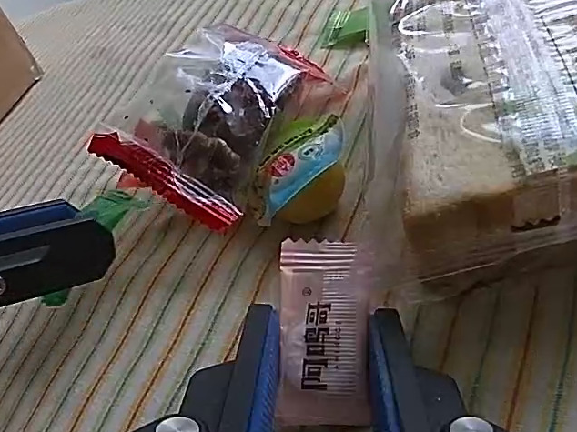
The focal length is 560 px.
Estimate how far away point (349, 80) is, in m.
0.208
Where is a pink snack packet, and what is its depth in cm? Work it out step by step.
Pixel: (324, 282)
Edges: (323, 242), (323, 424)
Size in pixels = 424 − 242 = 182 px
Actual size ≈ 4.0 cm
Depth = focal length × actual size / size in pixels = 560 × 4.0 / 182 = 12.3 cm
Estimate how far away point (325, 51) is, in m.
0.229
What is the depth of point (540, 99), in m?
0.111
